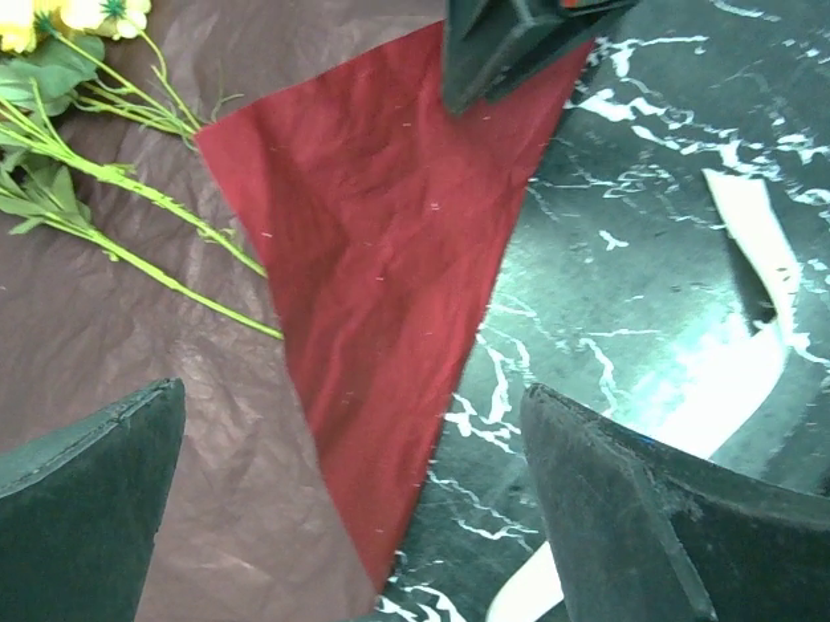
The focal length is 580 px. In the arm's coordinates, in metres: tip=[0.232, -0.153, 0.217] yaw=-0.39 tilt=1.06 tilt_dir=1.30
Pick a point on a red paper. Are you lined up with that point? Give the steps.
Red paper: pixel (374, 185)
Where the gripper would land, going straight down: (421, 410)
Gap right in the image: about -0.026 m
Gap up in the image: about 0.136 m
Image right, in the arm's axes = (cos(yaw), sin(yaw)) = (cos(-0.39), sin(-0.39)) = (0.925, -0.380)
Image up, in the arm's axes = (-sin(yaw), cos(yaw)) = (0.380, 0.925)
Move = gap right * image right + gap up * image up = -0.026 * (0.925, -0.380) + 0.136 * (0.380, 0.925) = (0.028, 0.136) m
Goal = tip + move = (0.232, -0.153) + (0.028, 0.136) = (0.260, -0.017) m
Distance to move = sqrt(0.028^2 + 0.136^2) = 0.139 m
Lined up (within 0.02 m)? 0.139 >= 0.02, so no
